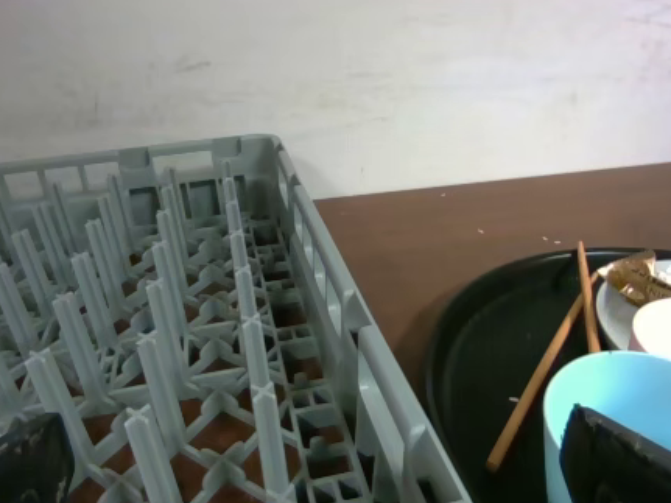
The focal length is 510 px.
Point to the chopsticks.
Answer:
(537, 380)

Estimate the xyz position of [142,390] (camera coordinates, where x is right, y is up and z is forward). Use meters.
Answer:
(-0.126, -0.090, 0.324)

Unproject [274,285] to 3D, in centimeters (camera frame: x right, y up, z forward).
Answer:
(-5.3, -3.0, 43.5)

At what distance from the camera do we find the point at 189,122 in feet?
1.855

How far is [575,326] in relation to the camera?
15.32 inches

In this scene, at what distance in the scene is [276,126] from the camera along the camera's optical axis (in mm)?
584

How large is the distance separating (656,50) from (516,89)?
0.175 m

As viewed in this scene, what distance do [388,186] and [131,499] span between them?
0.474 metres

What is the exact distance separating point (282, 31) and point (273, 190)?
0.559ft

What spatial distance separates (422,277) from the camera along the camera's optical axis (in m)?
0.470

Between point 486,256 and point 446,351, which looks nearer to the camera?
point 446,351

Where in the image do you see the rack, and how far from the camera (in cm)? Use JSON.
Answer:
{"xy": [332, 290], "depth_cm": 29.4}

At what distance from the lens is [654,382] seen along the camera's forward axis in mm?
228

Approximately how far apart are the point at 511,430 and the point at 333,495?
113 millimetres

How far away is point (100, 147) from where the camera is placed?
0.563 metres

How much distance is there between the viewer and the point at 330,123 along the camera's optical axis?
1.946ft

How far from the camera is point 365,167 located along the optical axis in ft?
2.055

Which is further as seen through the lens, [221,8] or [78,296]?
[221,8]

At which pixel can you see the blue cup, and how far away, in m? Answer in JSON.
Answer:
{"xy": [656, 407], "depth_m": 0.231}

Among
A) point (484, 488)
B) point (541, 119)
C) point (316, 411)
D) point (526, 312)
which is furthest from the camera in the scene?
point (541, 119)
